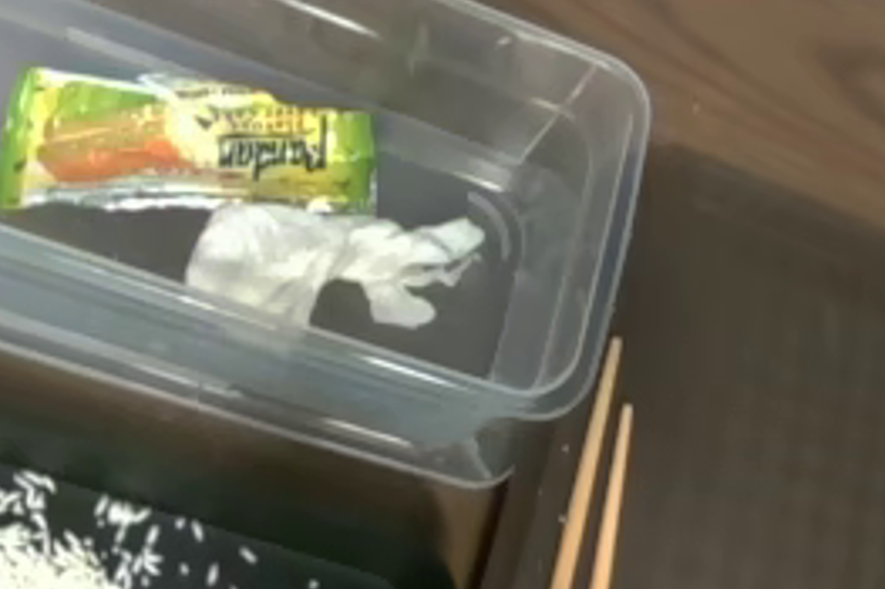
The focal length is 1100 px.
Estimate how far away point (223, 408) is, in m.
0.39
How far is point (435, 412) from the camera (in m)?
0.36
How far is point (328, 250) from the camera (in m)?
0.40
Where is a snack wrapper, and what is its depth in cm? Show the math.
Location: (166, 139)
Edge pixels: (2, 137), (372, 141)
Size in pixels = √((372 - 2)² + (141 - 137)²) = 370 px
Real size ≈ 13.2 cm
Depth = focal length · real size / size in pixels = 1100 · 13.2 / 370 = 39.2 cm
